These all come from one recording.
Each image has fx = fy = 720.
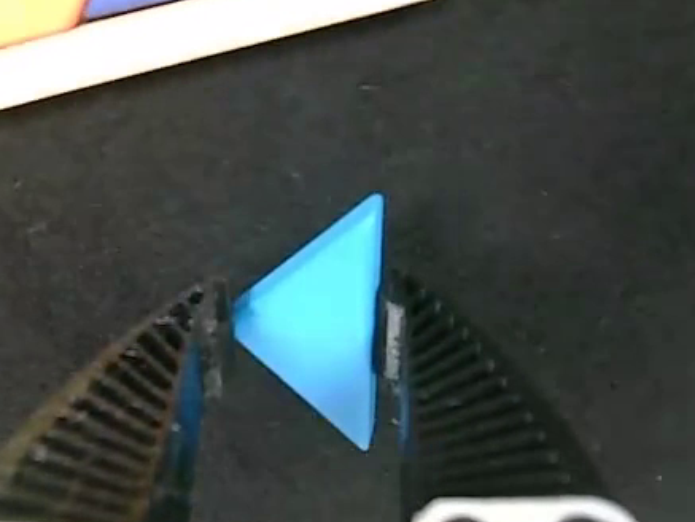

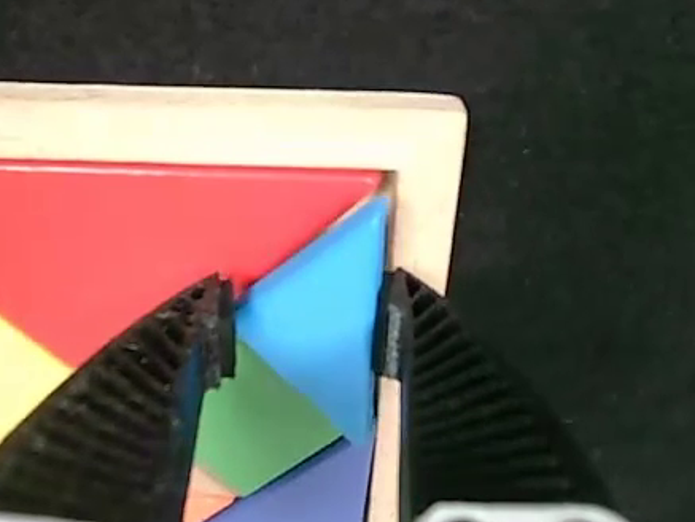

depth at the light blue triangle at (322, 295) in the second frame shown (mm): 123
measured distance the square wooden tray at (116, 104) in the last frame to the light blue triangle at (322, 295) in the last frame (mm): 46
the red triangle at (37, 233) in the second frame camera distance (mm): 122
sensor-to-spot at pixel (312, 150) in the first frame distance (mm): 145
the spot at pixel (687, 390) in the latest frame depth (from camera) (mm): 160
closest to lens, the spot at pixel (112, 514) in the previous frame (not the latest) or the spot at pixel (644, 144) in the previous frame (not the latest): spot at pixel (112, 514) in the previous frame (not the latest)
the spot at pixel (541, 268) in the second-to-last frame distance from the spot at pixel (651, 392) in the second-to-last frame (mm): 51
